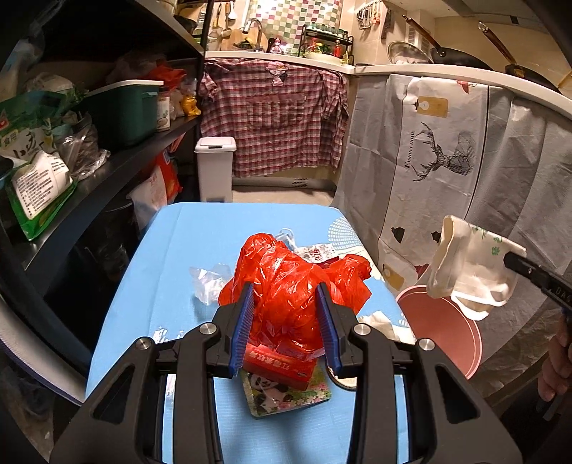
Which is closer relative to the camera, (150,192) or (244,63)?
(150,192)

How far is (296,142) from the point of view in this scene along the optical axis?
1.19m

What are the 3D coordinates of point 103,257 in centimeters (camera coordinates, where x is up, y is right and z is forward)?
(-5.9, -43.9, 39.0)

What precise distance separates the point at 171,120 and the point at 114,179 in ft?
2.12

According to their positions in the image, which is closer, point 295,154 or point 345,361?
point 345,361

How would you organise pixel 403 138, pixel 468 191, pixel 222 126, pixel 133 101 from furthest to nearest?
1. pixel 222 126
2. pixel 403 138
3. pixel 468 191
4. pixel 133 101

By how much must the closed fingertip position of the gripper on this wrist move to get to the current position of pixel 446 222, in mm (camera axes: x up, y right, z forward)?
(44, 150, 36)

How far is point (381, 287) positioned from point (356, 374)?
340 millimetres

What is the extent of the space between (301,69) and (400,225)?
0.95m

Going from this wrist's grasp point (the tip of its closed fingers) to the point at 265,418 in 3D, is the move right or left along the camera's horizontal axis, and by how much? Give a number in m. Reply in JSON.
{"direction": "left", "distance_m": 0.023}

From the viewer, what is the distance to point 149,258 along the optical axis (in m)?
0.35

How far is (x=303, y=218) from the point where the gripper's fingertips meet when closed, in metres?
0.41

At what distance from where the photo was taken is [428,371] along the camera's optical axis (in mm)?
47

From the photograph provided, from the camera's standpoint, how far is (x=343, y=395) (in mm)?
207

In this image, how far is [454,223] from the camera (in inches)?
6.28

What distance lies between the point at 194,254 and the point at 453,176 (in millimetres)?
667

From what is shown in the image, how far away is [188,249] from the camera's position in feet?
1.26

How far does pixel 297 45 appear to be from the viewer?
1.28 metres

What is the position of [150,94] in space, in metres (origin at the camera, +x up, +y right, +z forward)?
(0.357, -0.349, 0.401)

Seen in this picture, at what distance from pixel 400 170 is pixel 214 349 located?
762 millimetres

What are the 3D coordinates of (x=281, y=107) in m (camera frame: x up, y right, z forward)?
(0.675, -0.024, 1.055)

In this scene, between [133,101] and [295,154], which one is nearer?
[133,101]

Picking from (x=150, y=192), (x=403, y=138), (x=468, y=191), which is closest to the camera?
(x=468, y=191)

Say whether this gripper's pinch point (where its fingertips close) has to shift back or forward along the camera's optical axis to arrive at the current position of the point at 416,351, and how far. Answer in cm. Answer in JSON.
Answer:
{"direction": "back", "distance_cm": 7.2}

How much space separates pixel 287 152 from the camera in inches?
47.58

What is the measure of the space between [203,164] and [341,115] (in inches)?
31.44

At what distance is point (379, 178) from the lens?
824 millimetres
